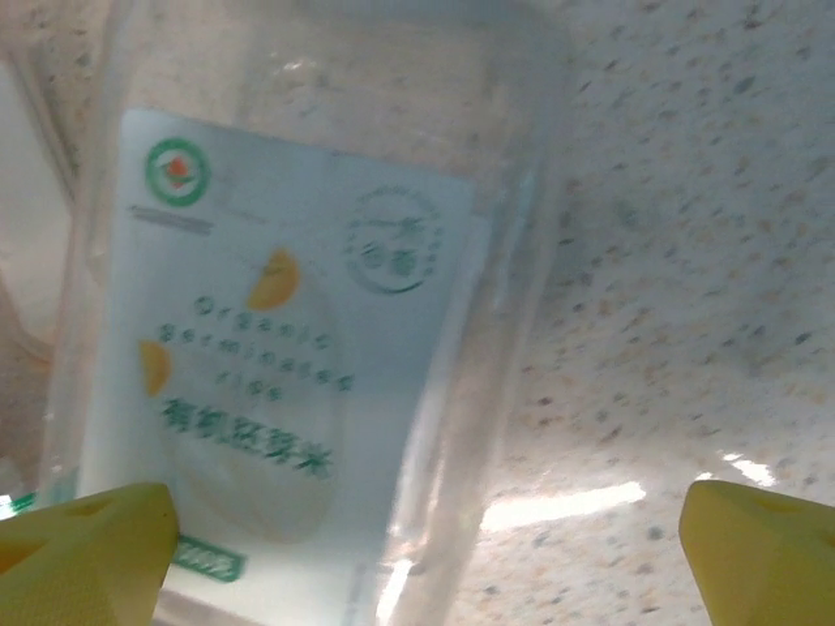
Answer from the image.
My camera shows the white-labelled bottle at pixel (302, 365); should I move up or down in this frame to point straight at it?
Up.
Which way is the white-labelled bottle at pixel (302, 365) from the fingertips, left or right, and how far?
Left: 22 millimetres.
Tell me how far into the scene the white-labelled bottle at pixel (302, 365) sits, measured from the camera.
90 millimetres.
